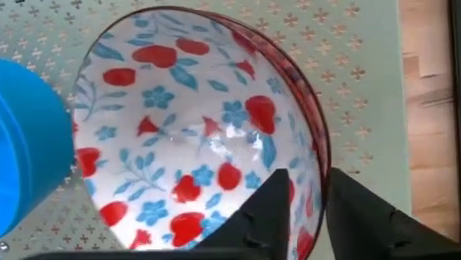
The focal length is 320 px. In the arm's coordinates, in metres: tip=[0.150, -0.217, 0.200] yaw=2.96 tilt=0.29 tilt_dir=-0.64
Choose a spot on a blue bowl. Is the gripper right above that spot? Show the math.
Blue bowl: at (13, 124)
Where the gripper would land: (331, 128)
Error right in the picture ~ -0.162 m
Error up in the picture ~ 0.006 m
Picture right, in the arm's axes = (cos(yaw), sin(yaw)) = (cos(2.96), sin(2.96)) = (-0.984, 0.181)
Picture up, in the arm's axes = (-sin(yaw), cos(yaw)) = (-0.181, -0.984)
Move = error right * picture right + error up * picture up = -0.162 * (-0.984, 0.181) + 0.006 * (-0.181, -0.984) = (0.158, -0.035) m
Goal = tip + move = (0.150, -0.217) + (0.158, -0.035) = (0.308, -0.252) m
Length of the move = sqrt(0.158**2 + (-0.035)**2) = 0.162 m
Lined up (within 0.02 m)? 0.162 >= 0.02, so no
